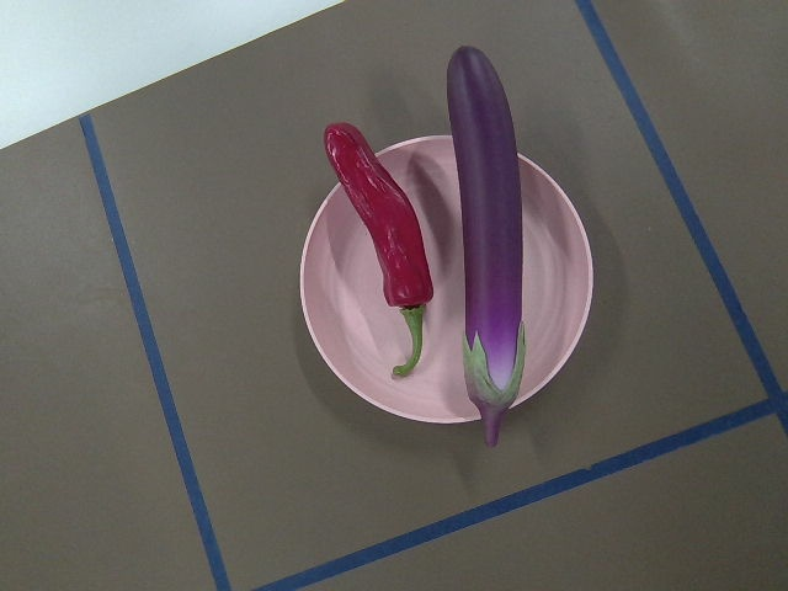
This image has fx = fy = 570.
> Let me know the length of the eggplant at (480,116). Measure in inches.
Approx. 9.3 inches
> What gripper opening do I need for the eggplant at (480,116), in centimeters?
Approx. 3.7 centimeters
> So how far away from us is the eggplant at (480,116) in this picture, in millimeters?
Approx. 363 millimeters
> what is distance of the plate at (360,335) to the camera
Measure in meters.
Approx. 0.415 meters
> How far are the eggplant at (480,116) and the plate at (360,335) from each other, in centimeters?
Approx. 17.2 centimeters
